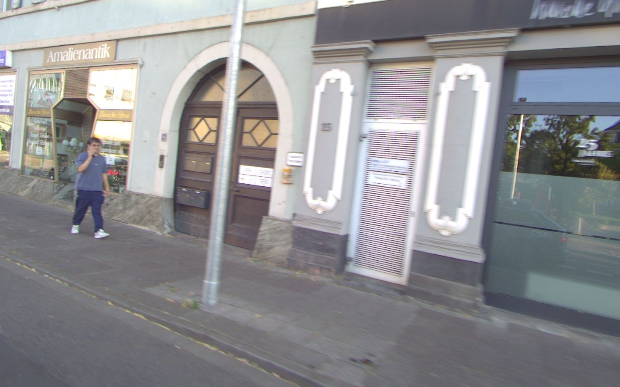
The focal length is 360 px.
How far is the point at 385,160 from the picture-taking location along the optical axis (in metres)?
5.20

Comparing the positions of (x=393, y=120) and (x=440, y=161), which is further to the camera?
(x=393, y=120)

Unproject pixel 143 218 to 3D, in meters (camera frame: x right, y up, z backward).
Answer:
(-3.38, -0.48, -7.39)

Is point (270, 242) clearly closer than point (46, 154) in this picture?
Yes

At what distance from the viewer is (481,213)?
4359 millimetres

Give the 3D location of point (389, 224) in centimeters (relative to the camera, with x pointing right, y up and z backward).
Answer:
(113, -43, -515)

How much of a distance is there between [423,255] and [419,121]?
5.80ft

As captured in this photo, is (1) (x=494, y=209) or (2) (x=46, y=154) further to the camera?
(2) (x=46, y=154)

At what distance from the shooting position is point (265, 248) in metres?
5.82

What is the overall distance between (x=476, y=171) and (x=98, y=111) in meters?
7.96

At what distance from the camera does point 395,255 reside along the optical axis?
5059 millimetres

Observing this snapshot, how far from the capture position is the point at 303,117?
5.63 meters

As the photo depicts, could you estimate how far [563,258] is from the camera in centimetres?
425

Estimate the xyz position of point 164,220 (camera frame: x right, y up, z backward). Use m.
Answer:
(-2.86, -0.51, -7.13)

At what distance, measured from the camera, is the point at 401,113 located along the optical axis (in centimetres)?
511

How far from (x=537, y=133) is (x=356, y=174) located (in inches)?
94.2

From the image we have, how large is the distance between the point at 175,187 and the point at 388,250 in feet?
15.0

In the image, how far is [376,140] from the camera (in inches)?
208

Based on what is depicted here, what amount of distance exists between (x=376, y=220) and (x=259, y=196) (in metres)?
2.18

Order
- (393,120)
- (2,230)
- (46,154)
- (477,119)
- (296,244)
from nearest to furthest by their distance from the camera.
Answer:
(477,119) < (393,120) < (296,244) < (2,230) < (46,154)

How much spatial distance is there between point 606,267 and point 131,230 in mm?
7567

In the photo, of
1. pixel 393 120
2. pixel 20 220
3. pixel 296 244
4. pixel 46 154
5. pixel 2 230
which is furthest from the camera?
pixel 46 154

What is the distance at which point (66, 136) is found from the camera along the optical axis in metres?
10.9
